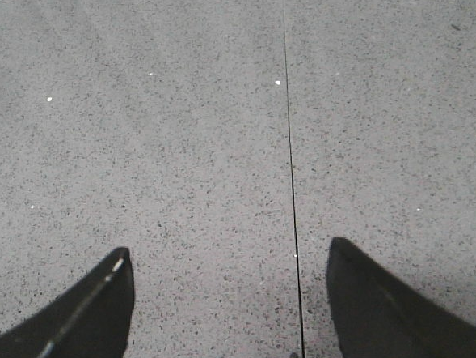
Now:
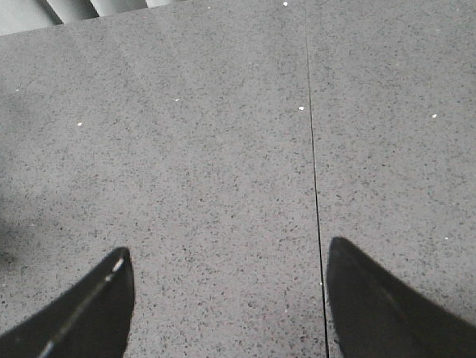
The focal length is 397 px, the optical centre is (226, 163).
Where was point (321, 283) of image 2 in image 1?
[295, 256]
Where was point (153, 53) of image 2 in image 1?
[125, 25]
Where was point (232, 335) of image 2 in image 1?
[208, 309]
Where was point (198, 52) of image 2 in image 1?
[172, 24]
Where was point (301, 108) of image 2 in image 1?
[278, 82]
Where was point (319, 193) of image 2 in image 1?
[295, 167]
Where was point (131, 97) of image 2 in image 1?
[103, 71]
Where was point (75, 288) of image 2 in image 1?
on the gripper
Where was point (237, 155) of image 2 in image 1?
[212, 130]
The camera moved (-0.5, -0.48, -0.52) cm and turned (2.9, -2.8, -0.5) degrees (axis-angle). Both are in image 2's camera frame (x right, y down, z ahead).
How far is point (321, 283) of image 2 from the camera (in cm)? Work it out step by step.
Same point in image 1: (295, 256)
Lens distortion: small
Corrected for the turn = (295, 256) rotated by (-2.9, 2.8, 0.5) degrees = (315, 279)
Parallax in x = 315 - 321 = -6 px, too small to triangulate
Estimated depth ≈ 31.2 cm
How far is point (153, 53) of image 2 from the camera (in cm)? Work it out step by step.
Same point in image 1: (125, 25)
Lens distortion: small
Corrected for the turn = (125, 25) rotated by (-2.9, 2.8, 0.5) degrees = (148, 48)
Parallax in x = 148 - 153 = -5 px, too small to triangulate
Estimated depth ≈ 53.6 cm
